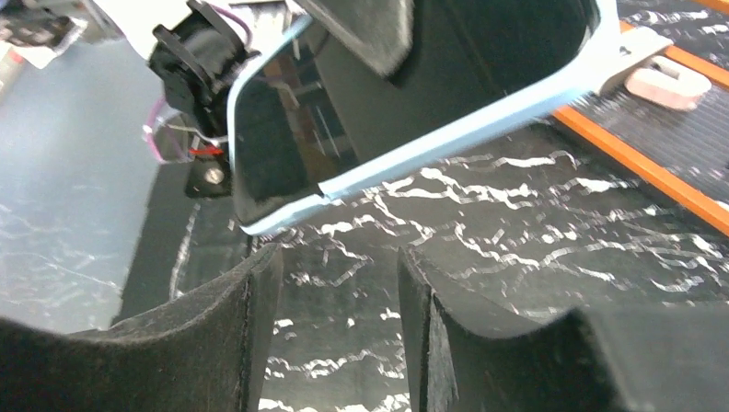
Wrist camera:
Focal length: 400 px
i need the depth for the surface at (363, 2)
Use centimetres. 12.1
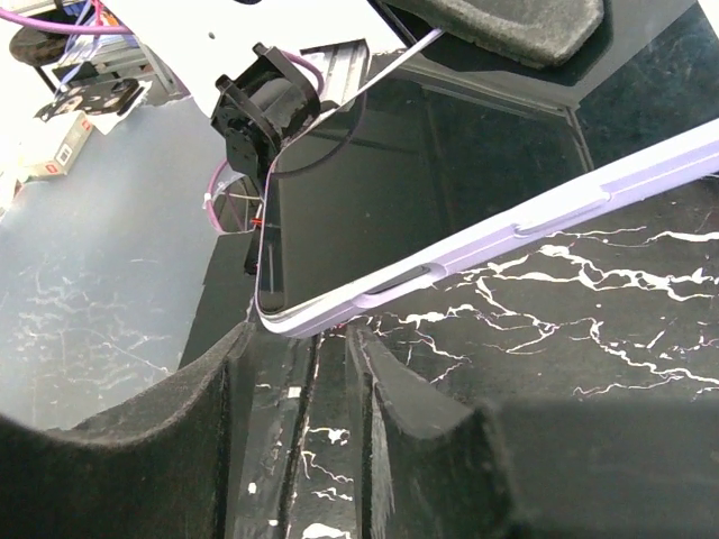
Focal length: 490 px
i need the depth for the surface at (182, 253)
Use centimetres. 50.3
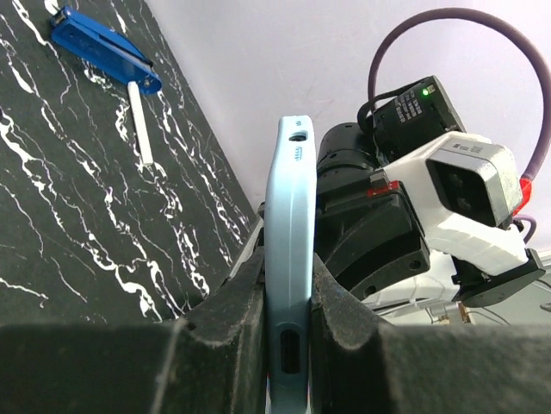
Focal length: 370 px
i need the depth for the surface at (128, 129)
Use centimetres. 50.4
